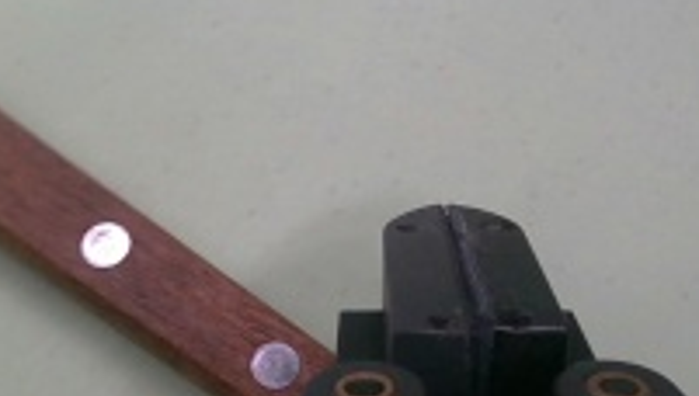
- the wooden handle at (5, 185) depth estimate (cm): 11
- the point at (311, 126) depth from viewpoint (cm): 12
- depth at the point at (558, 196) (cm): 13
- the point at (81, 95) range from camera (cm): 12
